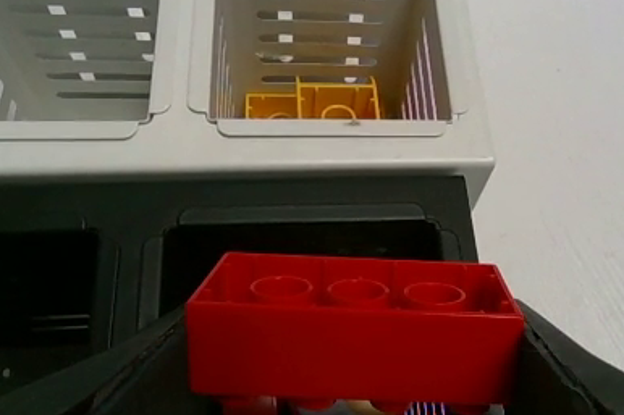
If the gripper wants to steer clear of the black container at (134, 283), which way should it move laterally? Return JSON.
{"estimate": "right"}
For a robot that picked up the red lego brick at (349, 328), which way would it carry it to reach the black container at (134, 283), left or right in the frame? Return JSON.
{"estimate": "left"}
